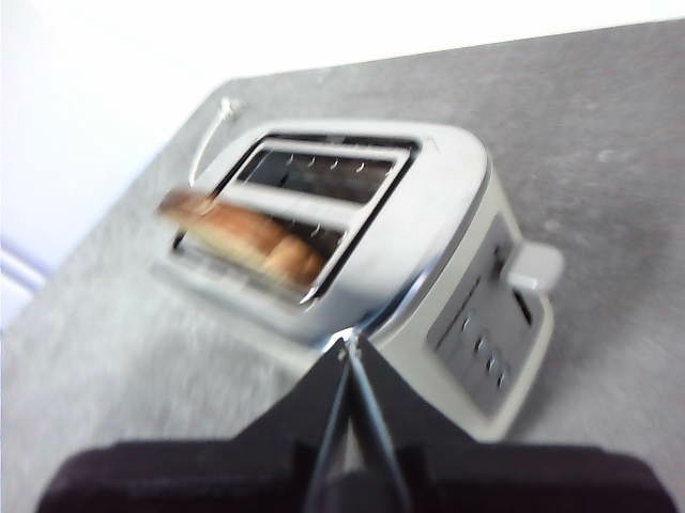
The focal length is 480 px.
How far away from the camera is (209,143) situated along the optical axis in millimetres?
877

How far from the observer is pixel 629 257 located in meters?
0.366

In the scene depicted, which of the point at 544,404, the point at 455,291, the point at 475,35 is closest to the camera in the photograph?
the point at 455,291

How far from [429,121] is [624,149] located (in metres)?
0.230

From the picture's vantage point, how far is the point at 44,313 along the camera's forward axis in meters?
0.811

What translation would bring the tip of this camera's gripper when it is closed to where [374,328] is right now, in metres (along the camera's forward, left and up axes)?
(0.094, -0.009, -0.004)

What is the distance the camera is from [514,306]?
284 mm

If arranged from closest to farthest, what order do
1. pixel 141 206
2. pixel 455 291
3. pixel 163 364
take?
pixel 455 291, pixel 163 364, pixel 141 206

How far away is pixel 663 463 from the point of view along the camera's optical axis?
11.05 inches

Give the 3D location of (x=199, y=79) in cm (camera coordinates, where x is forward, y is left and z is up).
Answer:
(105.3, 32.9, 38.2)

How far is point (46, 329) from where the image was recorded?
30.47 inches

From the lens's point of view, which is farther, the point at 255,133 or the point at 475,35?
the point at 475,35

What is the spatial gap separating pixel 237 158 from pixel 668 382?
334 mm

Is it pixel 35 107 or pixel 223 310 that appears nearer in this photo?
pixel 223 310

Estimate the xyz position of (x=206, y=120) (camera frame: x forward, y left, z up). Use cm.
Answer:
(96.7, 29.0, 27.0)

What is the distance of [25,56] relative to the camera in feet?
3.203

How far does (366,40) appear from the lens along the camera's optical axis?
0.720 meters

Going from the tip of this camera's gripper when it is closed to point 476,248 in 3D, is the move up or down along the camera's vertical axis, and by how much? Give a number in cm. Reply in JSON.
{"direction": "up", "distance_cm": 3.3}

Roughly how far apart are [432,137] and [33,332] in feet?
2.587

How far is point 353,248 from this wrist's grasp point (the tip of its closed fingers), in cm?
12.9

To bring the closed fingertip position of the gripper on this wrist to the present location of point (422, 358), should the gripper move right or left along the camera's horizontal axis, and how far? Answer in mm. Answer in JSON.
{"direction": "right", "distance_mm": 34}

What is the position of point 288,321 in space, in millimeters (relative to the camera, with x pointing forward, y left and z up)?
(241, 31, -33)

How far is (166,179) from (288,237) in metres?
0.703

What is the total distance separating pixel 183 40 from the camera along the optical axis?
958 mm

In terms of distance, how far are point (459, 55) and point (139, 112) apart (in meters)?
0.773

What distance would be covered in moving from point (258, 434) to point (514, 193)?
42.1cm

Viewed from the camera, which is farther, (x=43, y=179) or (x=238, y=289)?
(x=43, y=179)
